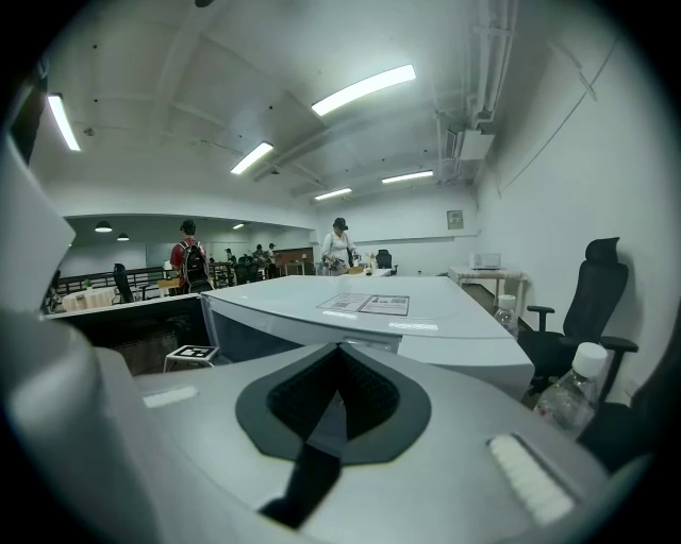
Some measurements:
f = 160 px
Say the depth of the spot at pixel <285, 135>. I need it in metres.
Around 2.743 m
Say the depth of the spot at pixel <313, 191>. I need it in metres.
Around 5.036 m
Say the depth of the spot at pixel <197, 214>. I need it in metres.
Around 2.942 m
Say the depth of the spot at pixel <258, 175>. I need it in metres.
Around 3.954 m
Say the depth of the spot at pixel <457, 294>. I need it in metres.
Around 0.187 m
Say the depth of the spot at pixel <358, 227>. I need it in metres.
Around 5.486 m
